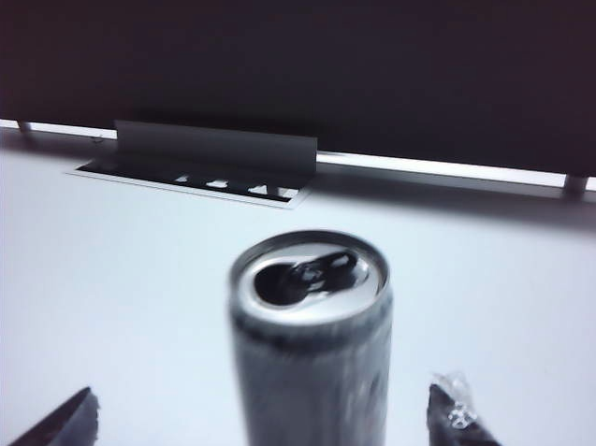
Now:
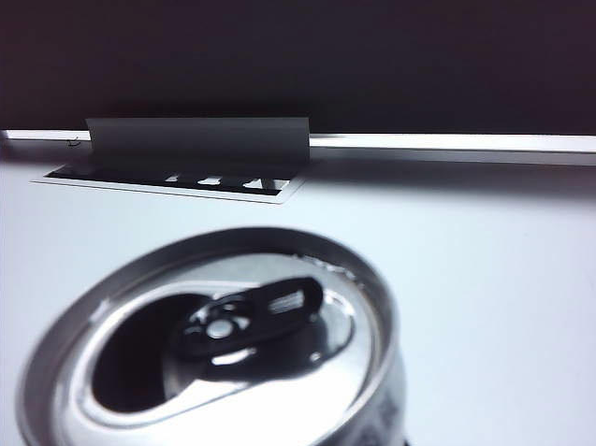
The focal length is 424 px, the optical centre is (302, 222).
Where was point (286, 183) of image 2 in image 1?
[296, 192]
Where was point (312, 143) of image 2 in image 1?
[317, 159]
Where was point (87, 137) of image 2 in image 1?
[111, 136]
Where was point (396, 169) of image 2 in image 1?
[387, 187]
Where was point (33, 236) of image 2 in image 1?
[75, 221]
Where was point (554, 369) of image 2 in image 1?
[496, 341]
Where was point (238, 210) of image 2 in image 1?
[254, 212]
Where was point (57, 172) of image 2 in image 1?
[87, 166]
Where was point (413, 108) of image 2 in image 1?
[404, 138]
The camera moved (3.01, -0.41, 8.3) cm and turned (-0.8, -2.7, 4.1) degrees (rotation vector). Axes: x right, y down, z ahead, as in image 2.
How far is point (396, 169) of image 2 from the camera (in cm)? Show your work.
Match in image 1: (387, 187)
Lens distortion: small
Corrected for the turn = (387, 187) rotated by (0.8, 2.7, -4.1) degrees = (405, 174)
Parallax in x = 405 - 396 = 9 px, too small to triangulate
Estimated depth ≈ 45.7 cm
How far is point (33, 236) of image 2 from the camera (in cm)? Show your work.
Match in image 1: (75, 221)
Lens distortion: small
Corrected for the turn = (75, 221) rotated by (0.8, 2.7, -4.1) degrees = (100, 230)
Parallax in x = 100 - 33 = 67 px
Pixels from centre = 100 - 302 = -202 px
Depth = (focal length * move right - pixels from centre * move ahead) / parallax = (424 * 3.01 - (-202) * 8.3) / 67 = (1276.24 - (-1676.6)) / 67 = 2952.84 / 67 = 44.1 cm
